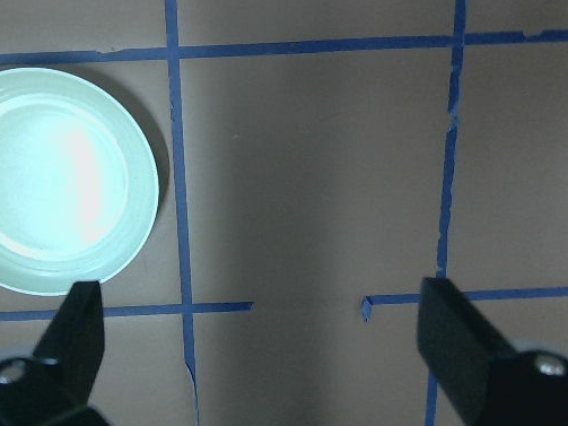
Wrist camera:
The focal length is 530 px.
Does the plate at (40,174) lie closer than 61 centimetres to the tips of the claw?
Yep.
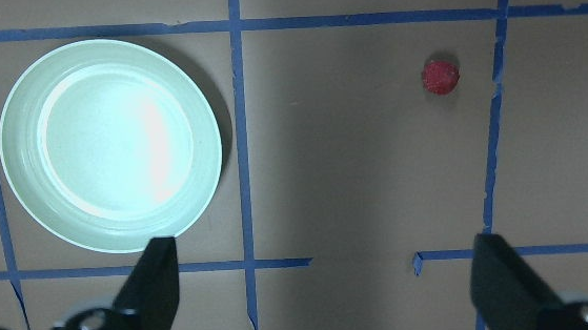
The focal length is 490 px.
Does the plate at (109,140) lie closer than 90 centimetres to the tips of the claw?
Yep.
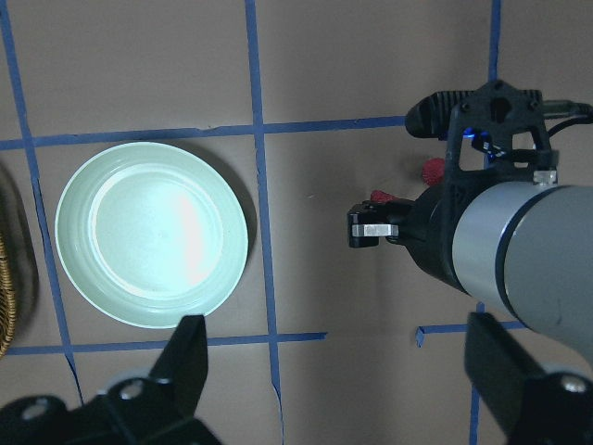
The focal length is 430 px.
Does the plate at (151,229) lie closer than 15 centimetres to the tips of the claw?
Nope.
